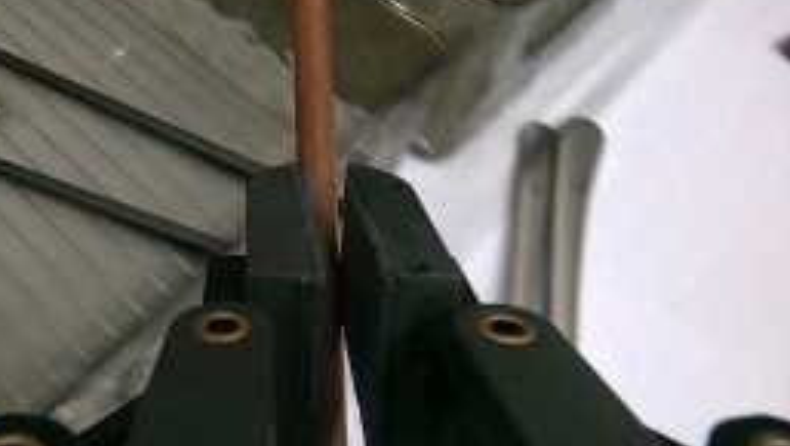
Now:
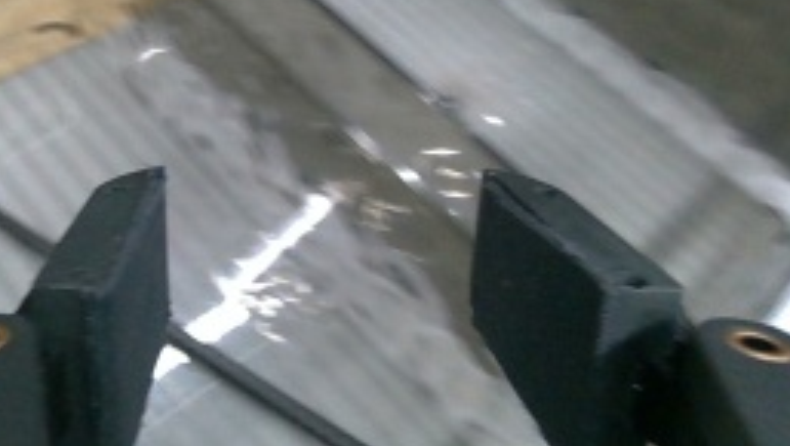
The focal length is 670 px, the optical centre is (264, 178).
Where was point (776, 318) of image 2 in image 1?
[594, 60]
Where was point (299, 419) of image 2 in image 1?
[183, 144]
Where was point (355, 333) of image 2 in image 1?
[230, 87]
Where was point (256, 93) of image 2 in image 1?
out of view
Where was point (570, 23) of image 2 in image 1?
out of view
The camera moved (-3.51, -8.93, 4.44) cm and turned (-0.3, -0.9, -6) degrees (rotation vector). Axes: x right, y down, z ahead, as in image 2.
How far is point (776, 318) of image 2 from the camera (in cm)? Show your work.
Same point in image 1: (594, 60)
Lens distortion: small
With the camera's turn undone = (594, 60) rotated by (0.3, 0.9, 6) degrees = (618, 91)
Parallax in y = 91 - 318 = -227 px
Pixels from centre = 91 - 178 = -87 px
Depth = (focal length * move down - pixels from centre * move ahead) / parallax = (670 * (-8.93) - (-87) * 4.44) / (-227) = (-5983.1 - (-386.28)) / (-227) = -5596.82 / (-227) = 24.7 cm
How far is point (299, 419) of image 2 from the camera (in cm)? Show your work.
Same point in image 1: (183, 144)
Lens distortion: small
With the camera's turn undone = (183, 144) rotated by (0.3, 0.9, 6) degrees = (198, 133)
Parallax in y = 133 - 419 = -286 px
Pixels from centre = 133 - 178 = -45 px
Depth = (focal length * move down - pixels from centre * move ahead) / parallax = (670 * (-8.93) - (-45) * 4.44) / (-286) = (-5983.1 - (-199.8)) / (-286) = -5783.3 / (-286) = 20.2 cm
